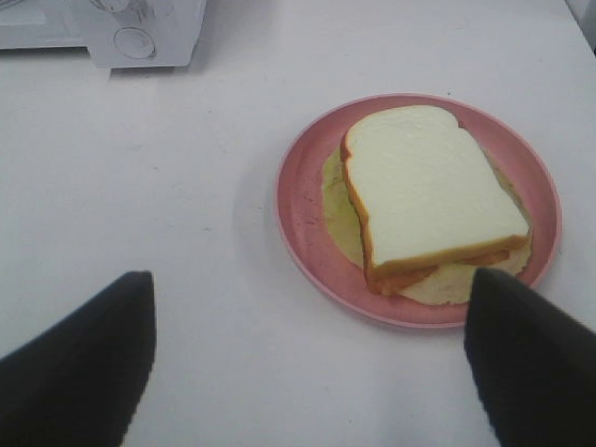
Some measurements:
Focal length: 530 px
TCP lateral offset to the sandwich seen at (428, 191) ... right by 0.09m
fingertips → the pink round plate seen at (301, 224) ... 0.29m
